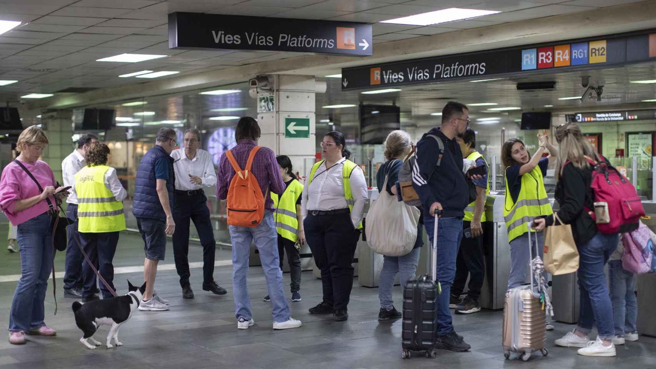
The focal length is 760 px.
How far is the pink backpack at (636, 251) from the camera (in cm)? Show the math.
Edge pixels: (639, 222), (639, 274)
True size: about 39.4 cm
Size in the image = 274 - 222 = 52 px
Distance = focal length * true size / size in the image = 760 * 39.4 / 52 = 575.8 cm
